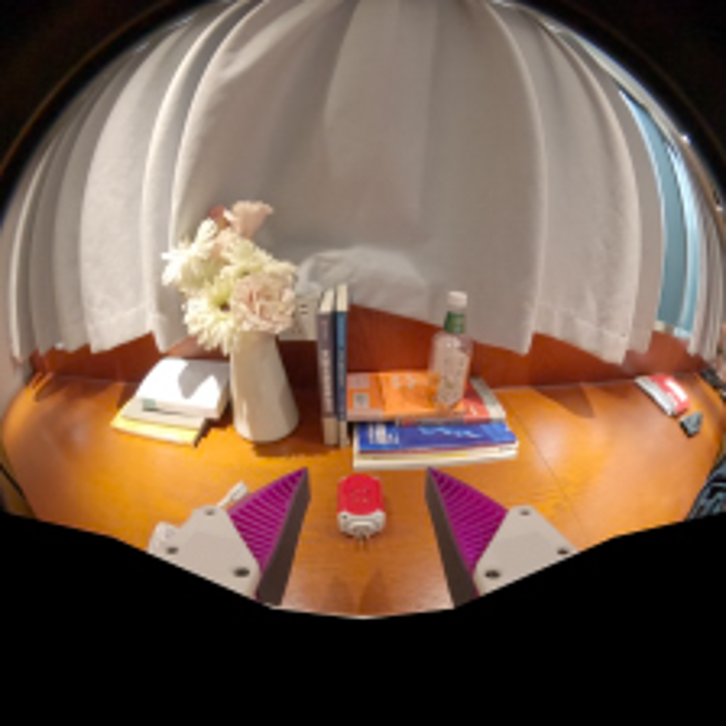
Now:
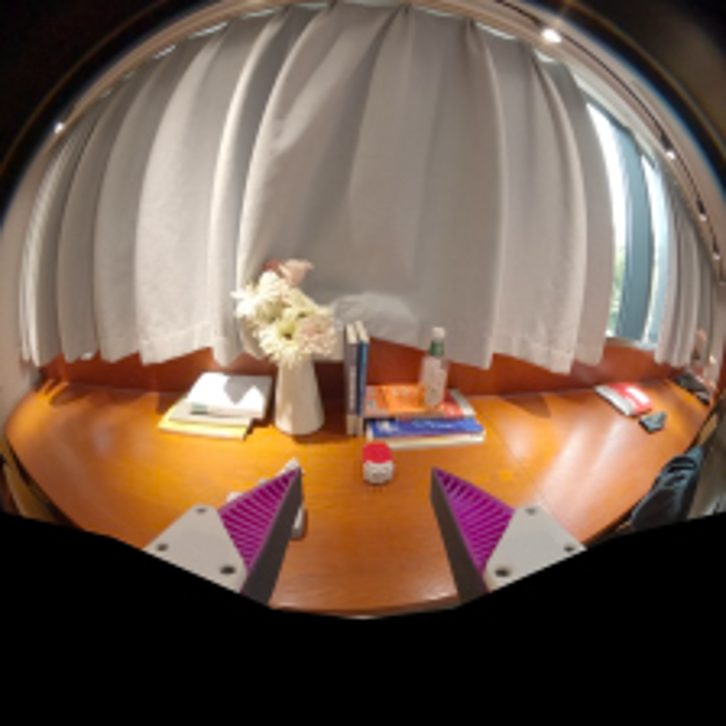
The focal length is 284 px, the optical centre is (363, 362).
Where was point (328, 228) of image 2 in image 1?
[299, 163]
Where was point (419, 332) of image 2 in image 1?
[430, 300]
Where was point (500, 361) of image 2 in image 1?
[539, 343]
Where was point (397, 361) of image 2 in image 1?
[399, 341]
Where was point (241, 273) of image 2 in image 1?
[173, 227]
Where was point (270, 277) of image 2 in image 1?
[207, 225]
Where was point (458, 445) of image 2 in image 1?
[482, 462]
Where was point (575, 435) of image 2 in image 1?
[620, 441]
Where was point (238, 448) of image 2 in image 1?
[188, 457]
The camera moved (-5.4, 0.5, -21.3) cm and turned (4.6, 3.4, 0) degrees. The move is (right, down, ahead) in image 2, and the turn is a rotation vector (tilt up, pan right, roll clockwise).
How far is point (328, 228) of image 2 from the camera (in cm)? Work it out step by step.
In image 1: (299, 163)
Lens distortion: too large to triangulate
Depth by eye: about 64.0 cm
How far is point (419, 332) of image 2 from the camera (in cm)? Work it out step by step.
In image 1: (430, 300)
Lens distortion: small
Without the rotation = (430, 300) rotated by (-4.6, -3.4, 0) degrees = (412, 324)
Parallax in y = 324 - 332 = -8 px, too small to triangulate
Depth by eye: about 75.5 cm
